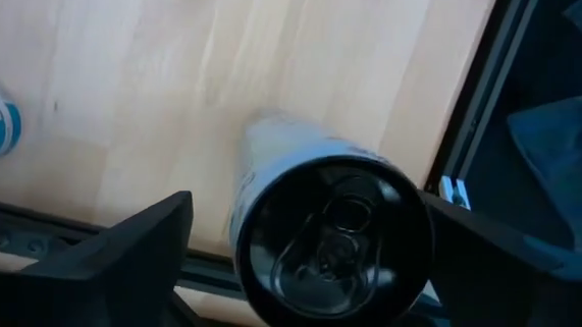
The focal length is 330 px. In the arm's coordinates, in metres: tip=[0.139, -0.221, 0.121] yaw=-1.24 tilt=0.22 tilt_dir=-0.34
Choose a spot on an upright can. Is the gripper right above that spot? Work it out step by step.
Upright can: pixel (328, 220)
Going straight down, the gripper lands at: (295, 204)
Offset right in the image: about 0.004 m
Offset up in the image: about 0.003 m
Image right, in the arm's axes = (cos(yaw), sin(yaw)) = (cos(-1.24), sin(-1.24)) = (0.325, -0.946)
Image up, in the arm's axes = (-sin(yaw), cos(yaw)) = (0.946, 0.325)
Move = offset right * image right + offset up * image up = 0.004 * (0.325, -0.946) + 0.003 * (0.946, 0.325) = (0.004, -0.003) m
Target = tip + move = (0.139, -0.221) + (0.004, -0.003) = (0.143, -0.224) m
Length of the move = sqrt(0.004^2 + (-0.003)^2) = 0.005 m
Lined up (within 0.02 m)? 0.005 < 0.02, so yes
